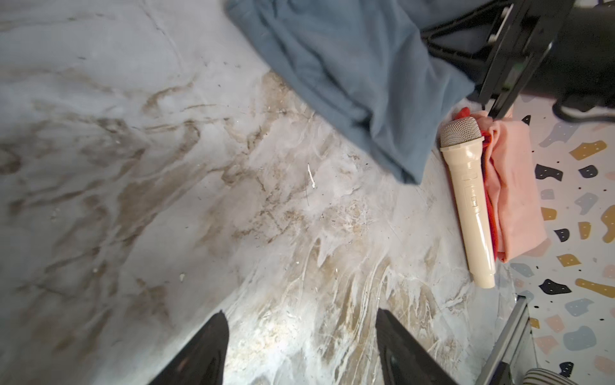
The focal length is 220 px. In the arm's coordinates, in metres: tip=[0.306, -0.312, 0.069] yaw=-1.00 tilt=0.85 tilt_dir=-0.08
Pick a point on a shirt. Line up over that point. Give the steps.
Shirt: at (349, 76)
Going straight down, the gripper lands at: (252, 300)
Error right in the image ≈ 0.066 m
Error up in the image ≈ 0.160 m
Image right, in the arm's axes = (cos(yaw), sin(yaw)) = (cos(-1.00), sin(-1.00)) = (0.540, -0.841)
Image up, in the arm's axes = (-sin(yaw), cos(yaw)) = (0.841, 0.540)
Move = error right · image right + error up · image up = 0.066 · (0.540, -0.841) + 0.160 · (0.841, 0.540) = (0.170, 0.031) m
Target = tip + move = (0.306, -0.312) + (0.170, 0.031) = (0.476, -0.281) m
Length of the move = √(0.170² + 0.031²) = 0.173 m
Already lined up (within 0.02 m)? 0.173 ≥ 0.02, so no
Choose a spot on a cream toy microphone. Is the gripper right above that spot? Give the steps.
Cream toy microphone: at (469, 206)
Going straight down, the gripper lands at: (252, 300)
Error right in the image ≈ 0.302 m
Error up in the image ≈ 0.078 m
Image right, in the arm's axes = (cos(yaw), sin(yaw)) = (cos(-1.00), sin(-1.00)) = (0.540, -0.841)
Image up, in the arm's axes = (-sin(yaw), cos(yaw)) = (0.841, 0.540)
Move = error right · image right + error up · image up = 0.302 · (0.540, -0.841) + 0.078 · (0.841, 0.540) = (0.229, -0.212) m
Target = tip + move = (0.306, -0.312) + (0.229, -0.212) = (0.535, -0.524) m
Length of the move = √(0.229² + (-0.212)²) = 0.312 m
Lined up (within 0.02 m)? 0.312 ≥ 0.02, so no
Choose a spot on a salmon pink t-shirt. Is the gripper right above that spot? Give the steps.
Salmon pink t-shirt: at (512, 186)
Going straight down, the gripper lands at: (252, 300)
Error right in the image ≈ 0.383 m
Error up in the image ≈ 0.110 m
Image right, in the arm's axes = (cos(yaw), sin(yaw)) = (cos(-1.00), sin(-1.00)) = (0.540, -0.841)
Image up, in the arm's axes = (-sin(yaw), cos(yaw)) = (0.841, 0.540)
Move = error right · image right + error up · image up = 0.383 · (0.540, -0.841) + 0.110 · (0.841, 0.540) = (0.299, -0.263) m
Target = tip + move = (0.306, -0.312) + (0.299, -0.263) = (0.605, -0.575) m
Length of the move = √(0.299² + (-0.263)²) = 0.398 m
Lined up (within 0.02 m)? 0.398 ≥ 0.02, so no
